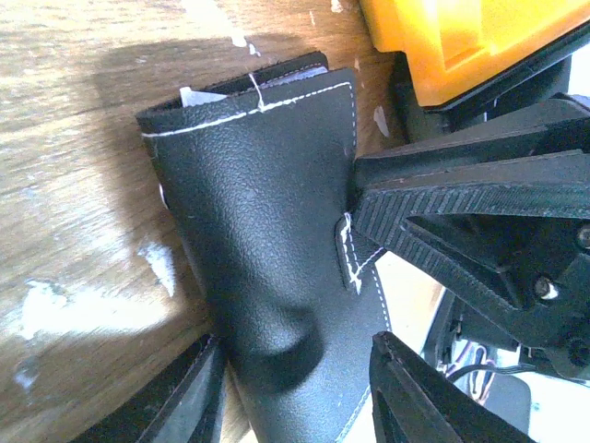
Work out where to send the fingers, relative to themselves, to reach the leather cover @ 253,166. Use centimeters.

1 to the left, 5 up, 0 forward

